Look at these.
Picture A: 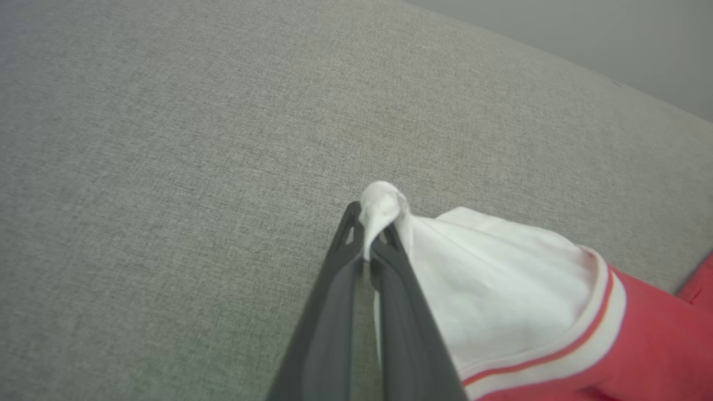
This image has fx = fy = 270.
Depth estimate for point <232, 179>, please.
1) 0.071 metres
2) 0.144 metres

2

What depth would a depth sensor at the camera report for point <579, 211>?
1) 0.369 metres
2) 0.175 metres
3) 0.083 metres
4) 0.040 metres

2

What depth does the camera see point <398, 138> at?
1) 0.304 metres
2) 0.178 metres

2

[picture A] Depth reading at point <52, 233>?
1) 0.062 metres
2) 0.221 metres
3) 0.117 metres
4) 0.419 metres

3

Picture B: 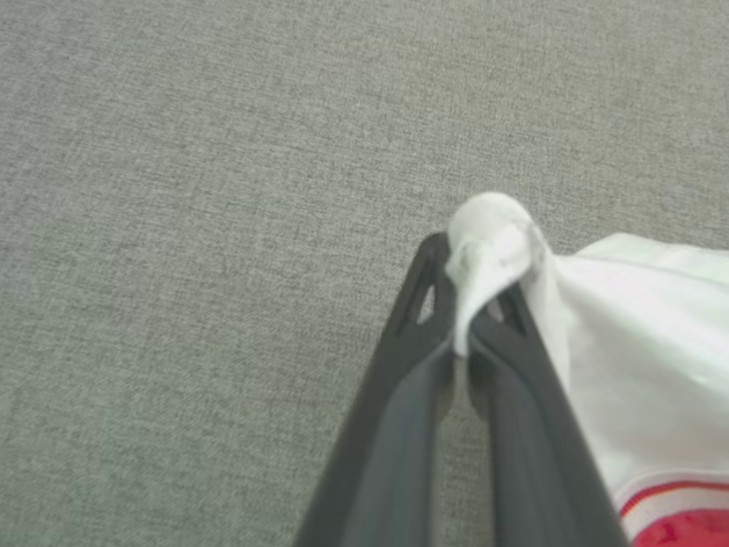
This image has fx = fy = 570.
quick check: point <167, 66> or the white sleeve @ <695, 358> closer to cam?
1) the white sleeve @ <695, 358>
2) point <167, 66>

1

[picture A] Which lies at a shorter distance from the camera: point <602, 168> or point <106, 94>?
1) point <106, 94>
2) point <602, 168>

1

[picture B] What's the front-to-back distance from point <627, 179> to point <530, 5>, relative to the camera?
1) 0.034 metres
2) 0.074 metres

1

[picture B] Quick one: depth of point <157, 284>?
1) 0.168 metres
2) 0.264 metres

1

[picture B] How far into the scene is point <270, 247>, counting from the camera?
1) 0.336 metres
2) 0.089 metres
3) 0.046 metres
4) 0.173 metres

4

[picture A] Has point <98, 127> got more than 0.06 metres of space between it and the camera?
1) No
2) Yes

2

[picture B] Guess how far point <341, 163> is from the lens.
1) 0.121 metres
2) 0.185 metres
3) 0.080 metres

2

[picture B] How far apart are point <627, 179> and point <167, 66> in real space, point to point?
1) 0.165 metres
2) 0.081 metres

1

